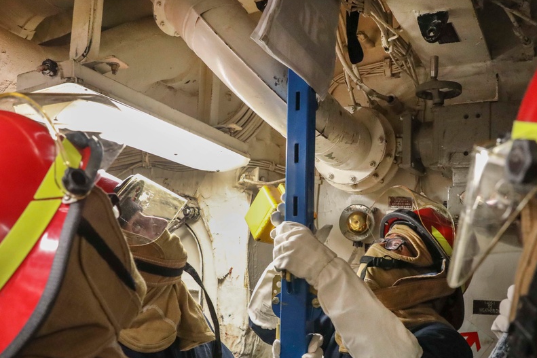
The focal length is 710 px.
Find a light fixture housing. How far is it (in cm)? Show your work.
Position in the image: (134, 118)
Edge pixels: (20, 75), (248, 161)
Size in pixels = sqrt((248 - 20)^2 + (161 - 75)^2) = 244 px
True size ≈ 51.5 cm
Distance = focal length * true size / size in pixels = 710 * 51.5 / 244 = 149.9 cm
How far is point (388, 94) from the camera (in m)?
1.81
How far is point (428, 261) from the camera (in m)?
1.42
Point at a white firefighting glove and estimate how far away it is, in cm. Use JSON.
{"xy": [350, 308], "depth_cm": 115.9}
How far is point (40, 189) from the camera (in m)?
0.80
